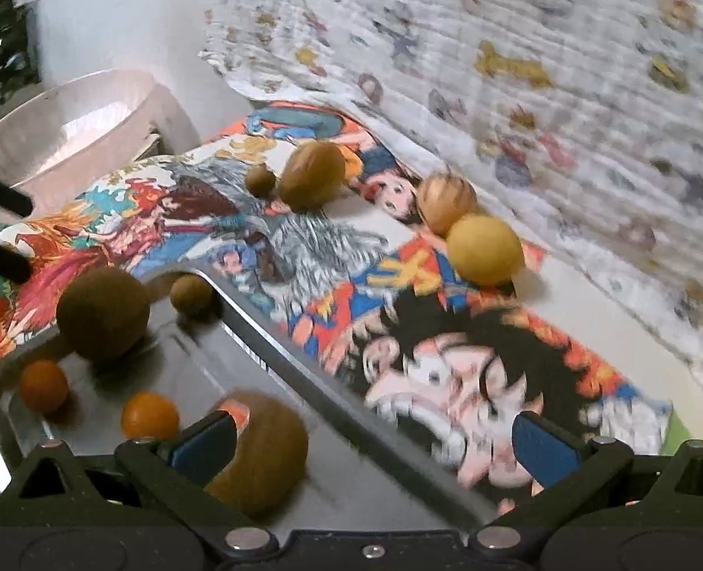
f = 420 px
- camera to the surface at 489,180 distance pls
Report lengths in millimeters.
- 390 mm
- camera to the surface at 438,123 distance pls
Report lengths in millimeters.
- 403 mm
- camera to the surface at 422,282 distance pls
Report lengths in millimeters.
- 338 mm
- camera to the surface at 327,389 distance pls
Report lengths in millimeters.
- 247 mm
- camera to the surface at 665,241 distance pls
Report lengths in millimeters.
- 292 mm
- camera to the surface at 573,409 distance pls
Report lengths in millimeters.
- 258 mm
